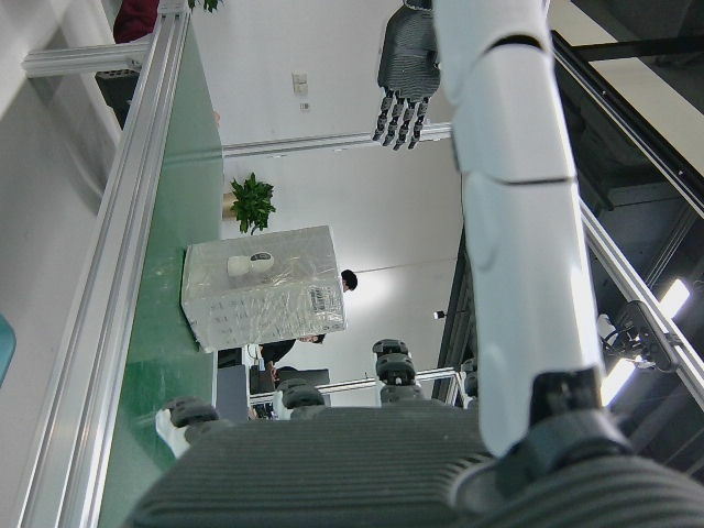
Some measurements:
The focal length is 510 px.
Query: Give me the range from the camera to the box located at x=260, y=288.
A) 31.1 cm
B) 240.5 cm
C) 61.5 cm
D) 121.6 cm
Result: C
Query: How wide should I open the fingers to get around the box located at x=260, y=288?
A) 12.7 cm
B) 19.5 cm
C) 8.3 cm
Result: B
